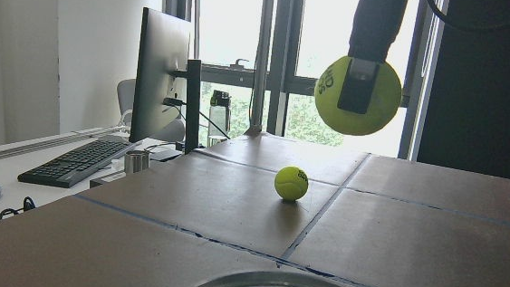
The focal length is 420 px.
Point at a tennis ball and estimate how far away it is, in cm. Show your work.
Position in the image: (291, 182)
Endpoints: (291, 166), (291, 200)
Size in the image = 200 - 166 = 34 px
Real size ~ 6.7 cm
Depth = focal length * real size / size in the image = 420 * 6.7 / 34 = 82.8 cm
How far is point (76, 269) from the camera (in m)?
0.526
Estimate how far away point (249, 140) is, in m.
1.325
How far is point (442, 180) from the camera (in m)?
1.080
